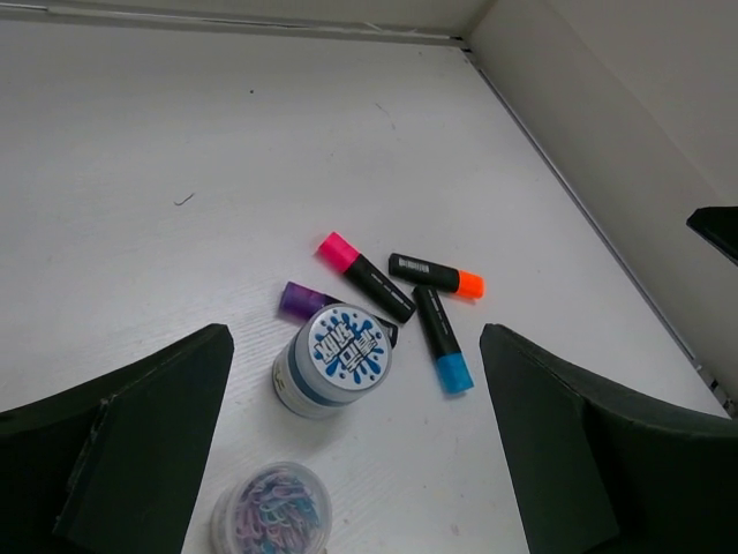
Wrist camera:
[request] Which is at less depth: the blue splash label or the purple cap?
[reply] blue splash label
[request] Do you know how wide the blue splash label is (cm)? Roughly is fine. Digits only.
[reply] 6
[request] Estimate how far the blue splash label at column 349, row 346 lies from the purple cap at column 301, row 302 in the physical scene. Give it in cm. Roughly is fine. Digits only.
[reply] 8
